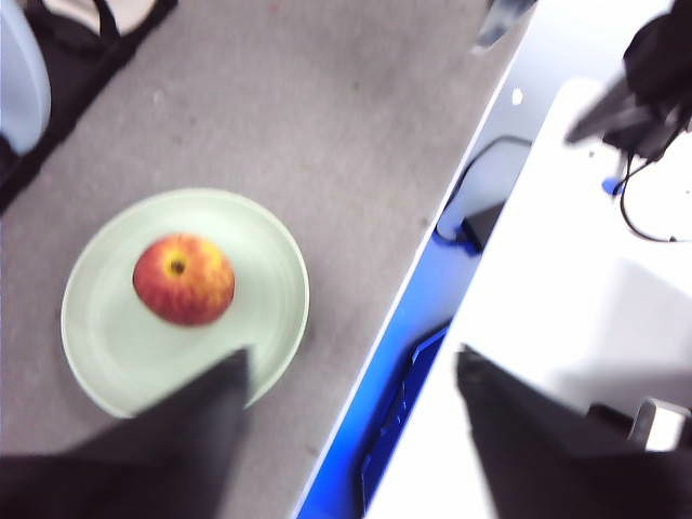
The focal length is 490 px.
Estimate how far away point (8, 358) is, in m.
0.416
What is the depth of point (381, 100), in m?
0.493
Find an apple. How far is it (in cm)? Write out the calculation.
Location: (184, 278)
Endpoints: (147, 247), (223, 311)
Apparent size = sqrt((223 - 147)^2 + (311 - 247)^2) = 99 px
True size: about 7.6 cm
Distance = focal length * true size / apparent size = 490 * 7.6 / 99 = 37.6 cm
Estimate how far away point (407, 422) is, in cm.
39.7
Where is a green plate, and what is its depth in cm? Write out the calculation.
Location: (128, 357)
Endpoints: (61, 313), (308, 287)
Apparent size = sqrt((308 - 61)^2 + (313 - 287)^2) = 248 px
True size: about 19.9 cm
Distance = focal length * true size / apparent size = 490 * 19.9 / 248 = 39.3 cm
